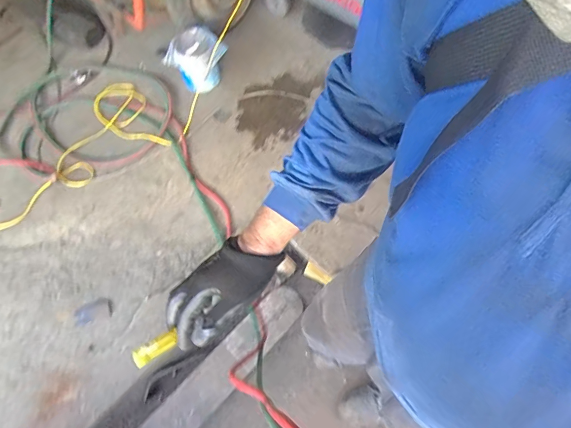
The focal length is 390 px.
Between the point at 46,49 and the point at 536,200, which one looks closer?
the point at 536,200

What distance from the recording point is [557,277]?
20.6 cm

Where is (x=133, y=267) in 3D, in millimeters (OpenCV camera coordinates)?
(-543, 193, 1393)

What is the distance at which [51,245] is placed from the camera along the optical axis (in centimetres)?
144.0

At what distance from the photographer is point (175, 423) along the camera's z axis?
1142mm

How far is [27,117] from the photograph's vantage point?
1716 mm

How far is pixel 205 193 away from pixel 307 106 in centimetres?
60.8

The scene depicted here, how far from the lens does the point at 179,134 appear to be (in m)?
1.668

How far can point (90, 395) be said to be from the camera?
3.924ft

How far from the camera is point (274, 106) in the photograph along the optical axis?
5.709 ft

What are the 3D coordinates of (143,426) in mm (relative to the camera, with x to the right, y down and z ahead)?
(-414, 619, 1131)

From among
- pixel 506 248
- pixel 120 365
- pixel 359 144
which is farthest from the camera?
pixel 120 365

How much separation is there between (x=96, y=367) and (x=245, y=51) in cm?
146.7

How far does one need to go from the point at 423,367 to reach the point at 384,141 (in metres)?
0.240

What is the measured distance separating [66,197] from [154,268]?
47.3 cm

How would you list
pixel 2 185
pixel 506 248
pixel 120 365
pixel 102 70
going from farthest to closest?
1. pixel 102 70
2. pixel 2 185
3. pixel 120 365
4. pixel 506 248

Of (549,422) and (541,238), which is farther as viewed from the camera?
(549,422)

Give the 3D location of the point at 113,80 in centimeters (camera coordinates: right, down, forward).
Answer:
(-82.8, -64.3, 187.4)

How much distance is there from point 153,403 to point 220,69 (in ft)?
4.558

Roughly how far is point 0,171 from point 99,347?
2.552 ft

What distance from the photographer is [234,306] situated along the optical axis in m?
0.457

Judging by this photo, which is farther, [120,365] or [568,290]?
[120,365]

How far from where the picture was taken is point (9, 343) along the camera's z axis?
1284 mm
